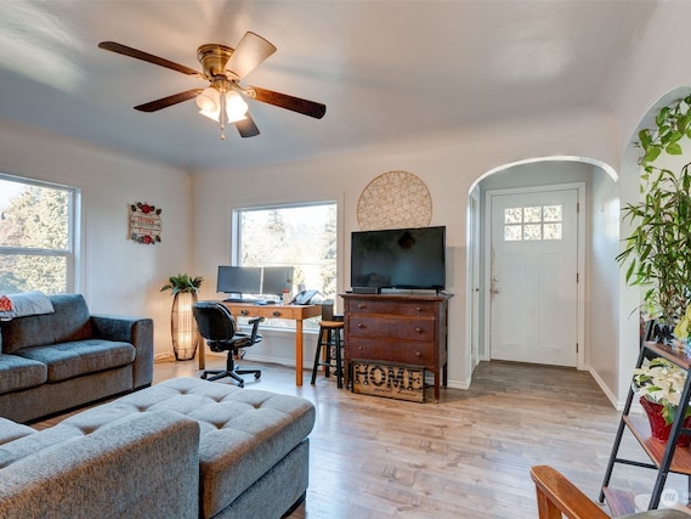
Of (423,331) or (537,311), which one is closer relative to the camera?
(423,331)

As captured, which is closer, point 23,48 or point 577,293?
point 23,48

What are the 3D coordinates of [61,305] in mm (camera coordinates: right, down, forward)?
(-2486, 405, 3194)

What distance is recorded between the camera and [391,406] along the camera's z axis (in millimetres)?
2844

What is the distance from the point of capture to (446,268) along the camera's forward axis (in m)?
3.32

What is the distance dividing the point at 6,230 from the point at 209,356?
7.69 feet

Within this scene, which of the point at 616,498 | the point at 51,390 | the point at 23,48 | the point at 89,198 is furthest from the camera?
the point at 89,198

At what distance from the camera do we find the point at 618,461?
5.15ft

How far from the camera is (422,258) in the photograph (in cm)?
318

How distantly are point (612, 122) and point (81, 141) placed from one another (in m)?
4.80

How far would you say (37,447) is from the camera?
132 cm

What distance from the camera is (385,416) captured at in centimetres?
265

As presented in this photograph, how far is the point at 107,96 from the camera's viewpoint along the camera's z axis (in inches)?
105

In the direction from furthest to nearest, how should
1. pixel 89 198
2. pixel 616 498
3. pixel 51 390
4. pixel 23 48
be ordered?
pixel 89 198, pixel 51 390, pixel 23 48, pixel 616 498

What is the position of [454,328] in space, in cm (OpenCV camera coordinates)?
(105, 66, 328)

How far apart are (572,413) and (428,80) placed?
2698 mm

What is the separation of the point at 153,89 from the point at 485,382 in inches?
148

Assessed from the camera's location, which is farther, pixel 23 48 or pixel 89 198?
pixel 89 198

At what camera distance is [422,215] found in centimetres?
344

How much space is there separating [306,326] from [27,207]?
2.89 m

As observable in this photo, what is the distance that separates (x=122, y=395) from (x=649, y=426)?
3.72 metres

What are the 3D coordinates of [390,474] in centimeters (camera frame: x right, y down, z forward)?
(25, 117, 189)

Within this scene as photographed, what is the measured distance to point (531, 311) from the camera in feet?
13.2
